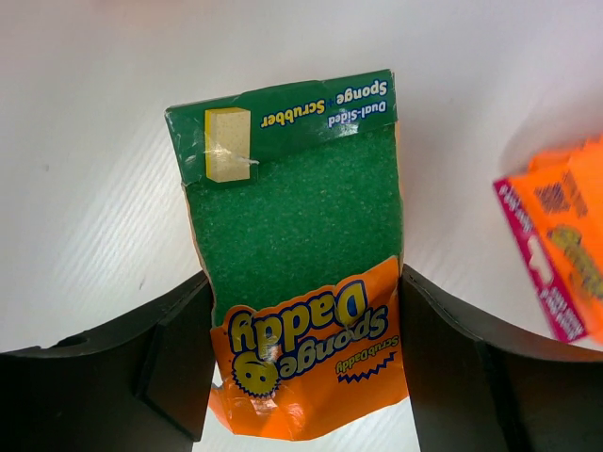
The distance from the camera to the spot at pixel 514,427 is 0.063 m.
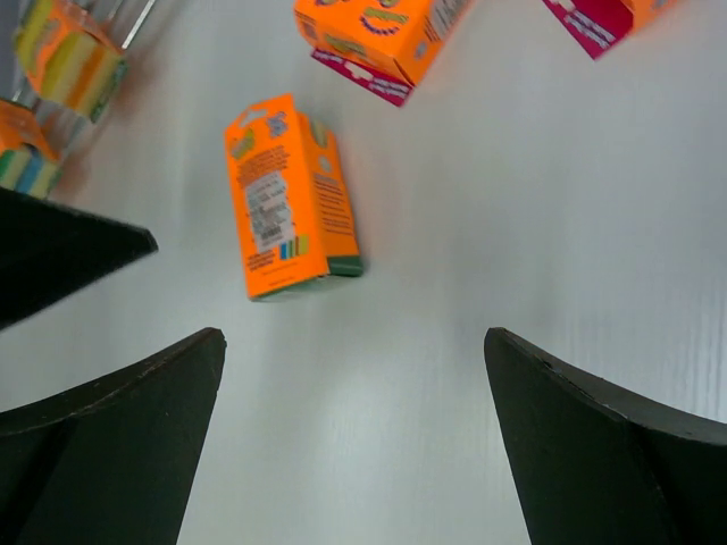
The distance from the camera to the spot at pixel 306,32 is 0.331 m.
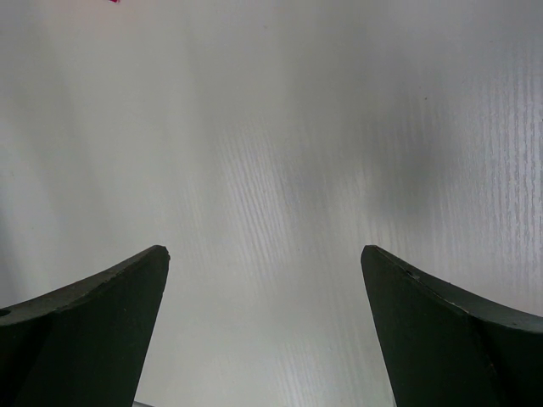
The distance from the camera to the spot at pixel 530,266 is 0.171 m.
